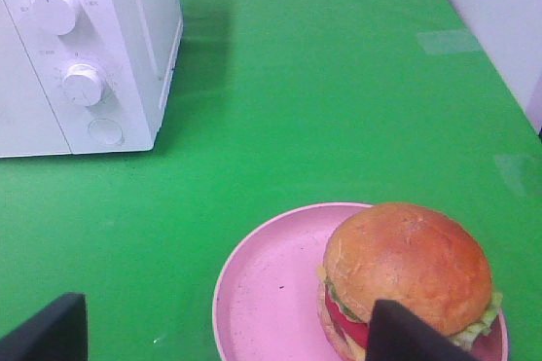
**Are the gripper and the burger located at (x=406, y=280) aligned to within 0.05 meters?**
no

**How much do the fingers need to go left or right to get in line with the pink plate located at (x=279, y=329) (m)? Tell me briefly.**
From here, 0.042 meters to the right.

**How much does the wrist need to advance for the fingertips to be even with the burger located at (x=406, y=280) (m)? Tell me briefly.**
Still 0.135 meters.

